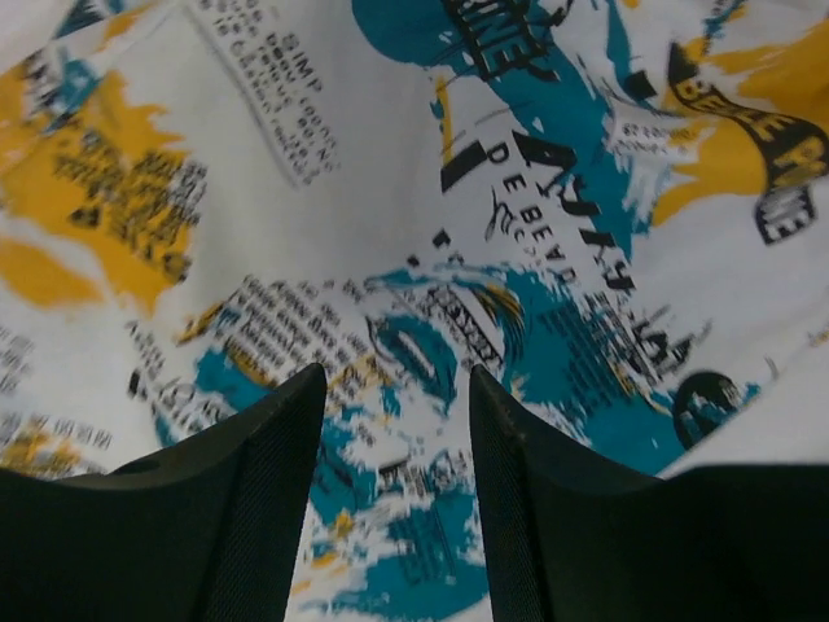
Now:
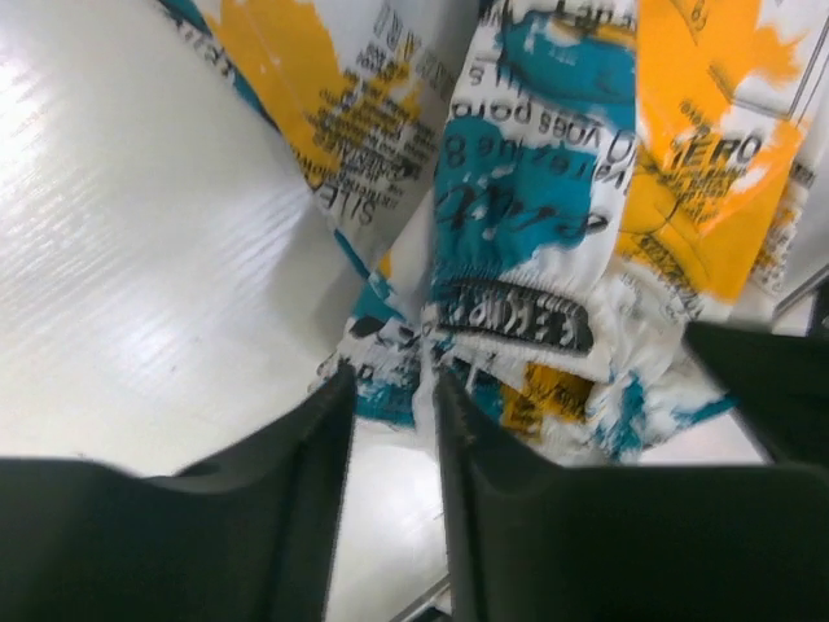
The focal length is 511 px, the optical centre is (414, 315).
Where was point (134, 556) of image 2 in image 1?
on the gripper
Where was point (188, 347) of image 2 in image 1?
hidden
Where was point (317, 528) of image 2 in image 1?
on the gripper
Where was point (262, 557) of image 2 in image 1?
on the gripper
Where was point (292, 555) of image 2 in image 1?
on the gripper
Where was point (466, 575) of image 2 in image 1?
on the gripper
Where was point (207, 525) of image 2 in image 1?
on the gripper
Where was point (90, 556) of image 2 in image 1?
on the gripper
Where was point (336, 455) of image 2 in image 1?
on the gripper
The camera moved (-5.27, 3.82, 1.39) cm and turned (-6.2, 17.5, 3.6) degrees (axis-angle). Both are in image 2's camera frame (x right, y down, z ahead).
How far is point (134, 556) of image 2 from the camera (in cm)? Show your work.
Match in image 1: it moves with the camera, so can't triangulate
Depth ≈ 3.7 cm
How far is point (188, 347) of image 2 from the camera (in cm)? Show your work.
Match in image 1: hidden, so can't triangulate
Depth ≈ 20.0 cm
